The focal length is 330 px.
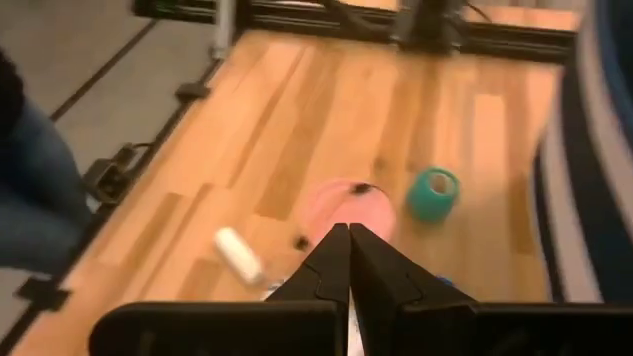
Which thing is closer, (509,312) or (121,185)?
(509,312)

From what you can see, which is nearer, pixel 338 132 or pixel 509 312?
pixel 509 312

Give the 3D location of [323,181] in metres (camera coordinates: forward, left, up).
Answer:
(0.447, -0.009, -0.005)

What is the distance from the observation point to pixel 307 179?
450mm

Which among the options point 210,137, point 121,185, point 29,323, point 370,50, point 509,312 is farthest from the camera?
point 370,50

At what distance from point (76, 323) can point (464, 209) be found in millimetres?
471

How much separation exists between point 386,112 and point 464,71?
0.172m

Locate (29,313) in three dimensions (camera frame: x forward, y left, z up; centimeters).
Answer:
(36.2, 32.3, -15.2)

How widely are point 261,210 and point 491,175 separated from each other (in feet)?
1.018

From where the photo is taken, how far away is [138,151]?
494mm

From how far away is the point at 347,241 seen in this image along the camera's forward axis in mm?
90

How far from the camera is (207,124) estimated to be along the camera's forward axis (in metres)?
0.524

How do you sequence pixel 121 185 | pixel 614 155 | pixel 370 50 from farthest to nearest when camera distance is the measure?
1. pixel 370 50
2. pixel 121 185
3. pixel 614 155

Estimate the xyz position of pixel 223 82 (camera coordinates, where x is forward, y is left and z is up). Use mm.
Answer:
(583, 166, 171)

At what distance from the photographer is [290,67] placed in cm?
59.6

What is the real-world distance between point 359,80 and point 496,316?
0.562 m

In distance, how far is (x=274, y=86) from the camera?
569 millimetres

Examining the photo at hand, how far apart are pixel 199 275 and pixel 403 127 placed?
349mm

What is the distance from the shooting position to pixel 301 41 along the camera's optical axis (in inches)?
25.31

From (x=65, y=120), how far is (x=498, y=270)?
78.94 inches

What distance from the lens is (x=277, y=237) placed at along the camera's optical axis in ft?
1.319

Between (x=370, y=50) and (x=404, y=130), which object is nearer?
(x=404, y=130)

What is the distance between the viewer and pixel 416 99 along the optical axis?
0.527 meters
